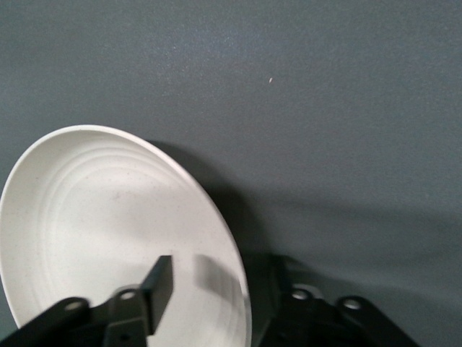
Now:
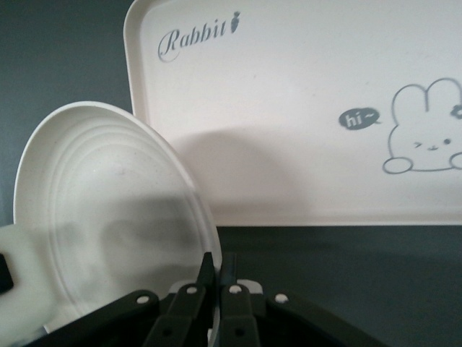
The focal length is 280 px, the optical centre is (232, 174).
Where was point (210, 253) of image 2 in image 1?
on the gripper
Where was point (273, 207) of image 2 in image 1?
out of view
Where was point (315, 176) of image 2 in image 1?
out of view
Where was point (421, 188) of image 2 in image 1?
out of view
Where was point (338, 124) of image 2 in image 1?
out of view
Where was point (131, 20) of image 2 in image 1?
out of view
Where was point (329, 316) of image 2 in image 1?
on the gripper
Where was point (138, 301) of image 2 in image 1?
on the gripper
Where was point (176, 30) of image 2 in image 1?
out of view
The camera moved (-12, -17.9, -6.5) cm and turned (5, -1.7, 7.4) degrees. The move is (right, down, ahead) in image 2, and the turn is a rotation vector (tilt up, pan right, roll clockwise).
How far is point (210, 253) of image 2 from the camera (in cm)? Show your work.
In image 1: it moves with the camera, so can't triangulate
Estimated depth ~ 15.6 cm
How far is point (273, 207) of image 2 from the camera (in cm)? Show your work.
In image 1: out of view, so can't triangulate
Estimated depth ~ 24.1 cm
